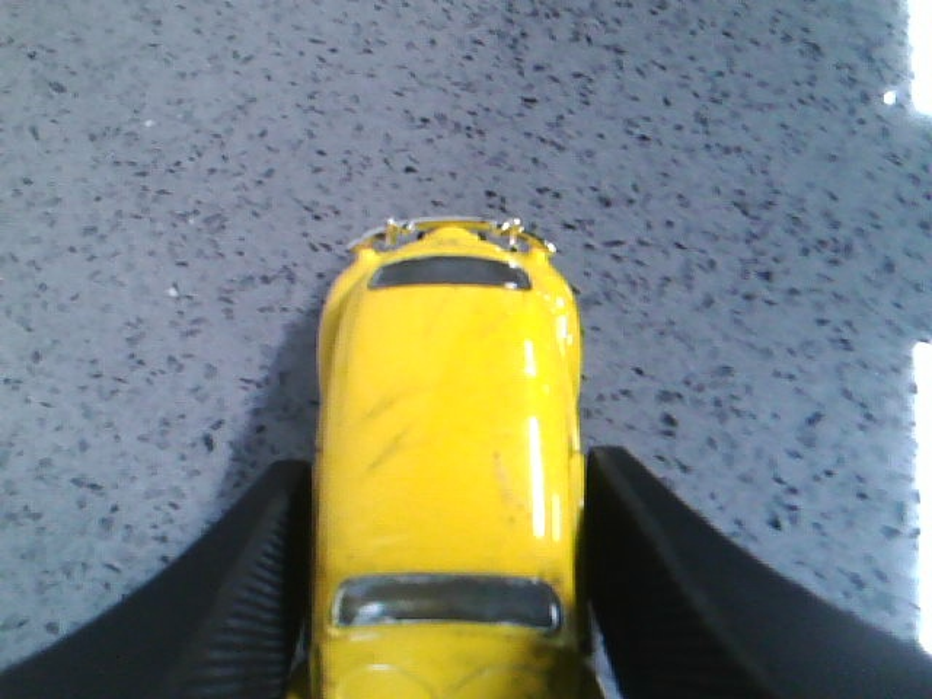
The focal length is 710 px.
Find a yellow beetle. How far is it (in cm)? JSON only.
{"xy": [447, 472], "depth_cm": 9.1}
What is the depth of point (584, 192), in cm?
16.5
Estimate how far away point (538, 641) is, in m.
0.084
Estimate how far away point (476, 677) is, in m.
0.082
